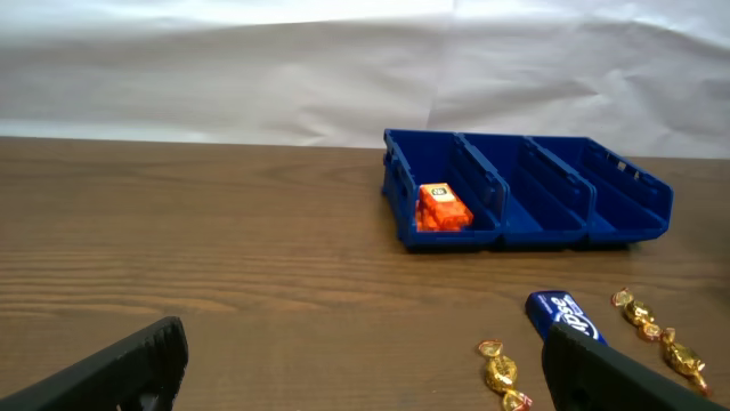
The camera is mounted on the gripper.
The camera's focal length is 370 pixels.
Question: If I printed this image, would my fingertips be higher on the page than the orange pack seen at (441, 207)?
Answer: No.

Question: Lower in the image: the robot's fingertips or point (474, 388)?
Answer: Point (474, 388).

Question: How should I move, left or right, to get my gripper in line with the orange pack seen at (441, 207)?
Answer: Right.

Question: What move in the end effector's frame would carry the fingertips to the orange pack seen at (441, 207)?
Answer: 7.3 cm right; 10.4 cm down; 29.0 cm forward.

